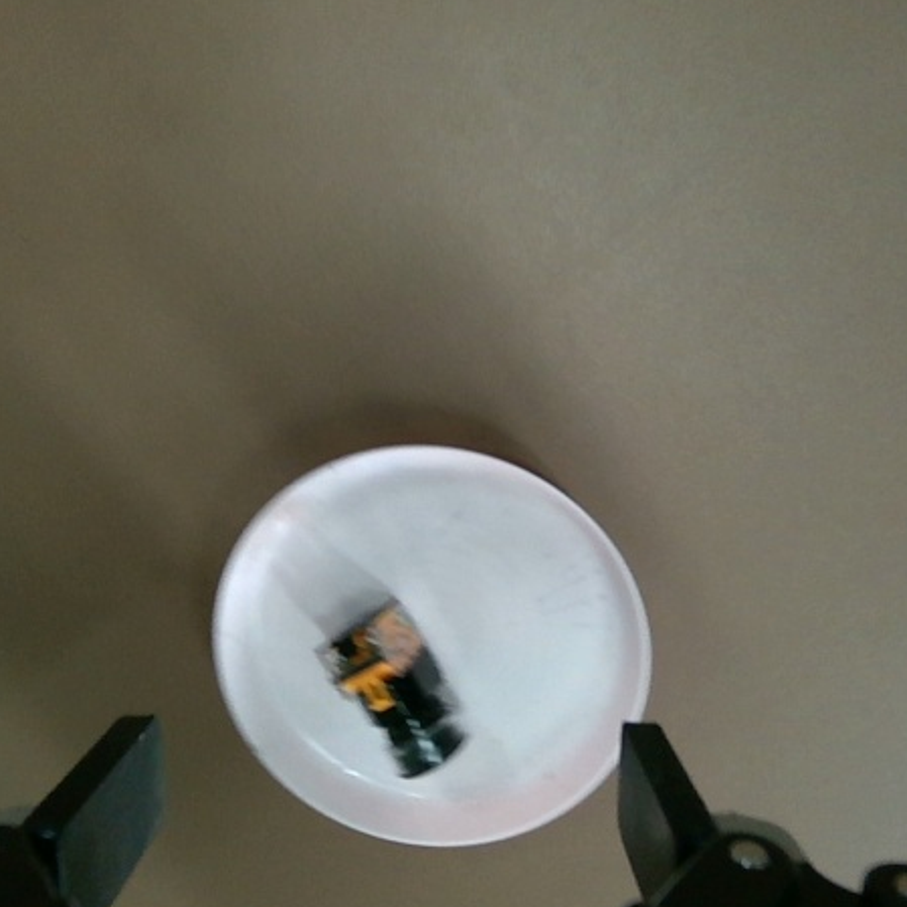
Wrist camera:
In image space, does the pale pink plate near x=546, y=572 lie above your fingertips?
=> Yes
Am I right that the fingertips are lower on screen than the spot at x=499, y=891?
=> No
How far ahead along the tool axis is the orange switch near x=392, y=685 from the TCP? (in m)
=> About 0.147 m
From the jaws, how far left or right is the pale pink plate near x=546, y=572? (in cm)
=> 5.4 cm right
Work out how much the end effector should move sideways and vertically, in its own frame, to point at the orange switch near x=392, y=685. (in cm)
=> 1.1 cm left / 5.0 cm down
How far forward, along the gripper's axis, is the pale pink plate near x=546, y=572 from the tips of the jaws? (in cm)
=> About 17.2 cm
